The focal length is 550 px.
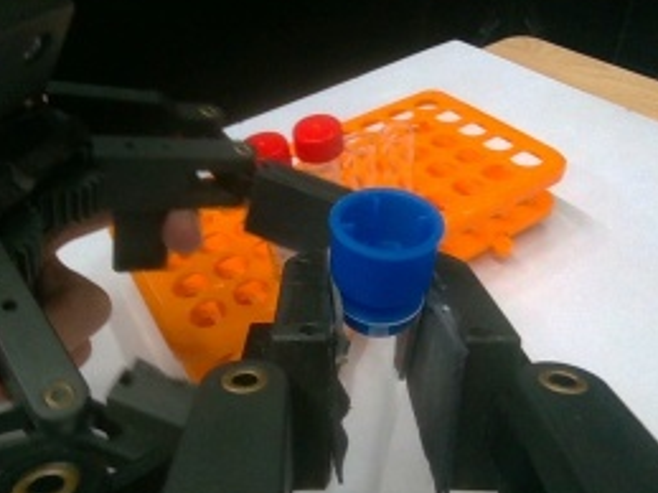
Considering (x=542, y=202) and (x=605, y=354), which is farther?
(x=542, y=202)

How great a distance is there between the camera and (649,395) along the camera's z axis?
0.836ft

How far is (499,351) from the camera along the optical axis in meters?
0.074

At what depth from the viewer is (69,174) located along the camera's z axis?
143 mm

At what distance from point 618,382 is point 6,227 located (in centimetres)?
26.1

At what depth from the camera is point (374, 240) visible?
0.071 m

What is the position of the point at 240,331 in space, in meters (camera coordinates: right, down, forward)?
(-0.039, 0.038, 0.243)

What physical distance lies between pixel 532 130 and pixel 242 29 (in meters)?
0.753

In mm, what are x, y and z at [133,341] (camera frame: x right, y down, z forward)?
(-110, 54, 304)

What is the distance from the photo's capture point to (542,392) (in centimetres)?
6.8

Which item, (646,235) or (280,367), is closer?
(280,367)

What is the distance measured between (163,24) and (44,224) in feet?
2.906

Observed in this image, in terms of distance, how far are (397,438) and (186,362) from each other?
10.1 cm

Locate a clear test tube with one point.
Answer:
(364,420)

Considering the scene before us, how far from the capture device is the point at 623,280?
1.016 feet

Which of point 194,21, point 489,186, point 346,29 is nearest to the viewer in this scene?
point 489,186

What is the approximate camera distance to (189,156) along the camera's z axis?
15.8cm

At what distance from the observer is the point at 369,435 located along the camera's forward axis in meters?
0.096
